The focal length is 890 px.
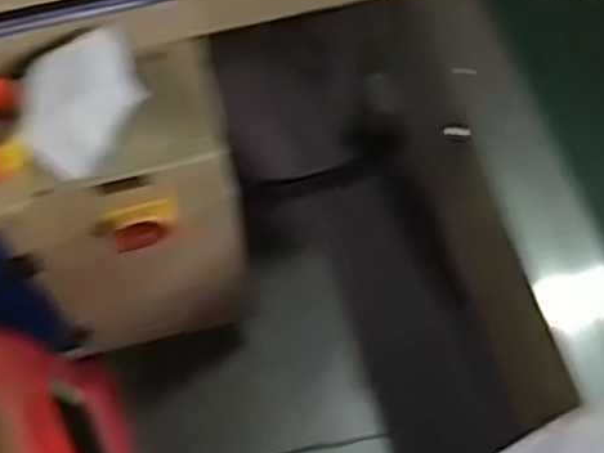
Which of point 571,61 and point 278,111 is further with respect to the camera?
point 278,111

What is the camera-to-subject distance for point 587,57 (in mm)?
983

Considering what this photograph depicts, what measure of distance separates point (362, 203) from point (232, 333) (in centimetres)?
30.4

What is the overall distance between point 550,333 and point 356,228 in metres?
0.722

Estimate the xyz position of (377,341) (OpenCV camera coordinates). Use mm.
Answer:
(127, 190, 1522)

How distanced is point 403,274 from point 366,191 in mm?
153

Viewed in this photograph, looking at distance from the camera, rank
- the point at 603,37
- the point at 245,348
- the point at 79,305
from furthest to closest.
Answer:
the point at 245,348 → the point at 79,305 → the point at 603,37

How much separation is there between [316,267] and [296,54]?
1.195 feet

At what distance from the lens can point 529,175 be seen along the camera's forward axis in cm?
87.4

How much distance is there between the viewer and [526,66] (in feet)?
3.255

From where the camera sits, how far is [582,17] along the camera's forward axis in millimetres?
975

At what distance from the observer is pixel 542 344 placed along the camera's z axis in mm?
842

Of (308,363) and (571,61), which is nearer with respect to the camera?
(571,61)

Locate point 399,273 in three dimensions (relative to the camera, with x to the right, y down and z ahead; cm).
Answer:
(16.4, 7.7, 151.4)

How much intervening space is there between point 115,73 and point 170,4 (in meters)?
0.095

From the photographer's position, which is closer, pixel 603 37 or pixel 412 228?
pixel 603 37

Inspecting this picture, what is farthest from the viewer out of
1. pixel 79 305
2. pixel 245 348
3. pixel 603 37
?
pixel 245 348

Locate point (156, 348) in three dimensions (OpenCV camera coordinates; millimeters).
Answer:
(-228, 188, 1423)

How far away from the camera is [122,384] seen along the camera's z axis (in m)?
1.395

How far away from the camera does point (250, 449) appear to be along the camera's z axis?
1.433 metres

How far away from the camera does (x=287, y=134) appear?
1.477 m

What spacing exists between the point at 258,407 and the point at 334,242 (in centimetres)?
29.5

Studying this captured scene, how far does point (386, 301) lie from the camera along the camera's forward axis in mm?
1523
